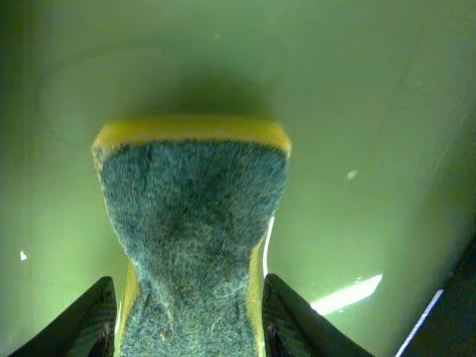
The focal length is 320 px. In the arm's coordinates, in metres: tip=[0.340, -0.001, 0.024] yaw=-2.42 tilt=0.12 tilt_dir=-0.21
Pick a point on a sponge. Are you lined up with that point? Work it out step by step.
Sponge: at (193, 170)
Going straight down, the gripper lands at: (188, 293)
Error right in the picture ≈ 0.001 m
Error up in the picture ≈ 0.038 m
Picture right, in the arm's axes = (cos(yaw), sin(yaw)) = (cos(-2.42), sin(-2.42)) = (-0.751, -0.661)
Picture up, in the arm's axes = (-sin(yaw), cos(yaw)) = (0.661, -0.751)
Move = error right · picture right + error up · picture up = 0.001 · (-0.751, -0.661) + 0.038 · (0.661, -0.751) = (0.024, -0.029) m
New position = tip + move = (0.340, -0.001) + (0.024, -0.029) = (0.364, -0.030) m
Length of the move = √(0.024² + (-0.029)²) = 0.038 m
Lined up (within 0.02 m)? 0.038 ≥ 0.02, so no
